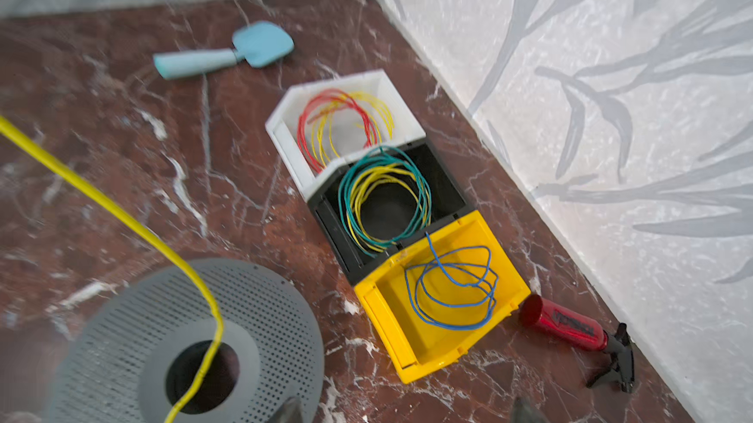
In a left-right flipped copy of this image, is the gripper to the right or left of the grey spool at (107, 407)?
left

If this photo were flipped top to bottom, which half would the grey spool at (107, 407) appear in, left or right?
left

